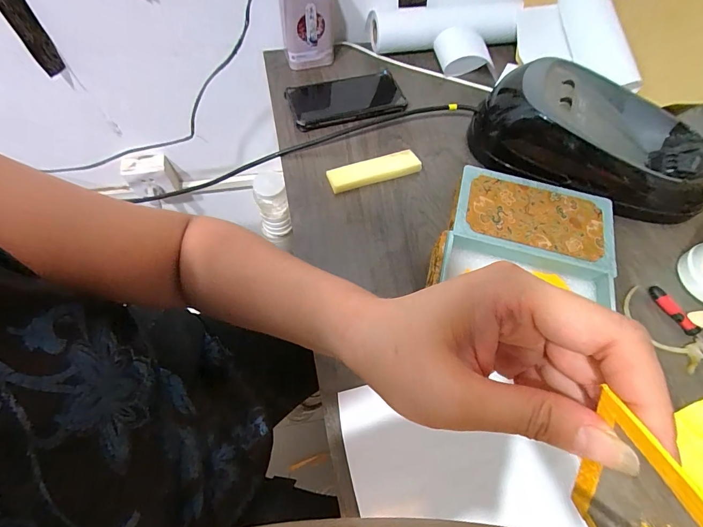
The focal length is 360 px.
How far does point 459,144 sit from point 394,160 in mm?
102

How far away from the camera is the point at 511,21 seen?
1.874ft

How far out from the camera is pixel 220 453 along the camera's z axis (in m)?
0.381

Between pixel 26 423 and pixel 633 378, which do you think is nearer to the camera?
pixel 633 378

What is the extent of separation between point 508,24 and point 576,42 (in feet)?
0.448

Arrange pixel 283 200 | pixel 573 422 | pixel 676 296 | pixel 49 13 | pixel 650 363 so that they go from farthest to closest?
pixel 283 200 > pixel 49 13 > pixel 676 296 > pixel 573 422 > pixel 650 363

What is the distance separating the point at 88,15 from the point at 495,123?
59.3 cm

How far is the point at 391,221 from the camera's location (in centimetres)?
44.9

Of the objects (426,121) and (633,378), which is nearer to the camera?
(633,378)

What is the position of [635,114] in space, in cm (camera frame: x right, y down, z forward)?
(38.4, -20.2, 48.7)

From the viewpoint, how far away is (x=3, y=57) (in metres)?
0.522

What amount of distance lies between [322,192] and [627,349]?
38.5 cm

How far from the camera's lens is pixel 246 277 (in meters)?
0.251

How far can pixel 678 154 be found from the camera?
0.461 metres

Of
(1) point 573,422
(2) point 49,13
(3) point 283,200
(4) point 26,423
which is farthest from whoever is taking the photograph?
(3) point 283,200

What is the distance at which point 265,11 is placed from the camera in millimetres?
482

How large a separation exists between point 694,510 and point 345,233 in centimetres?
36.7

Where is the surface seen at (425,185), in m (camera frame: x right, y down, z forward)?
(0.098, -0.103, 0.477)

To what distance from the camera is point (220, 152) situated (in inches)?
29.55

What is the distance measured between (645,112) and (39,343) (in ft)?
2.302

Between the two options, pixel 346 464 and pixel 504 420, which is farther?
pixel 346 464

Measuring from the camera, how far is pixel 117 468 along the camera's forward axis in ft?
0.756

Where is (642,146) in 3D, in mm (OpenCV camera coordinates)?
(379, -153, 470)
